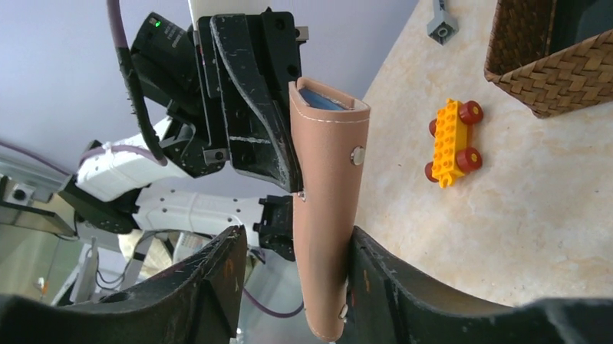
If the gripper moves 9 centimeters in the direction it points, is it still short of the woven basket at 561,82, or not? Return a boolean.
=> true
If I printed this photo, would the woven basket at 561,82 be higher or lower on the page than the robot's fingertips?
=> In the photo, the woven basket at 561,82 appears higher than the robot's fingertips.
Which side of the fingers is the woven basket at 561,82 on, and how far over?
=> 8.4 inches to the right to line up with the woven basket at 561,82.
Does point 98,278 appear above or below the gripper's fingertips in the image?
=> Point 98,278 appears below the gripper's fingertips in the image.
